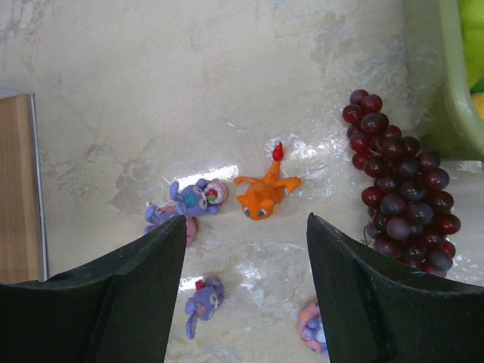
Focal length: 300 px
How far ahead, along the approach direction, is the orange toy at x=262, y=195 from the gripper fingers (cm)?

Roughly 10.3 cm.

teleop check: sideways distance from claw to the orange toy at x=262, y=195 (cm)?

That's 1.6 cm to the right.

